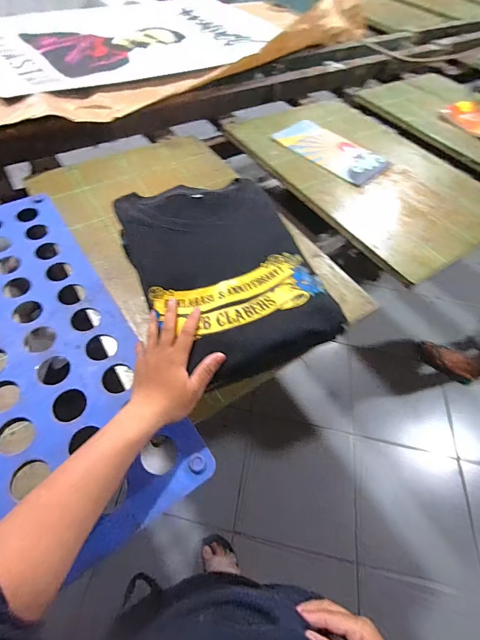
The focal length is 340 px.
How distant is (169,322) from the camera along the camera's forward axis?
1.351 ft

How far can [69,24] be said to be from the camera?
107.7 cm

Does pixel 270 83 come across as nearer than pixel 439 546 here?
Yes

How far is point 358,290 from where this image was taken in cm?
55.8

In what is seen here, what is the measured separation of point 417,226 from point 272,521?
47.35 inches

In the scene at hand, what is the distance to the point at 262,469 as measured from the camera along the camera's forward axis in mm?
1435

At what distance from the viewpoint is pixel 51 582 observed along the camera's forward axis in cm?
28.1

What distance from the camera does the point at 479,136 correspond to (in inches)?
36.56

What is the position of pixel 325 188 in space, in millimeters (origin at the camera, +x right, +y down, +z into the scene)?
(180, -282, 708)

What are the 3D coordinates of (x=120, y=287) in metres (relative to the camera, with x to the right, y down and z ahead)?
(-0.185, -0.052, 0.506)

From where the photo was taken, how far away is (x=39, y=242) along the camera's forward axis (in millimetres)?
541

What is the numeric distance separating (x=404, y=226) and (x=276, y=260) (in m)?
0.35

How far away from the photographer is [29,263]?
514 mm

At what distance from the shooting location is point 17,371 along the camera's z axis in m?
0.42

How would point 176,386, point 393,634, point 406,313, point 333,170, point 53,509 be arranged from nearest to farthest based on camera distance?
point 53,509, point 176,386, point 333,170, point 393,634, point 406,313

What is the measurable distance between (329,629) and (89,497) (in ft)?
0.95

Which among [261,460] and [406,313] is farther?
[406,313]

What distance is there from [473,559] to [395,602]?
0.28 metres

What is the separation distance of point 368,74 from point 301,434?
1314mm

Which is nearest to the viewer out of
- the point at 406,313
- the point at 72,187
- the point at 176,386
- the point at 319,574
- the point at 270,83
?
the point at 176,386

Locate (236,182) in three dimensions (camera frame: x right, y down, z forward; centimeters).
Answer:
(-0.7, -23.0, 54.1)

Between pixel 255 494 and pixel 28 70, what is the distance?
1.63 meters

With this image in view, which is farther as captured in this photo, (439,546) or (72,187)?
(439,546)
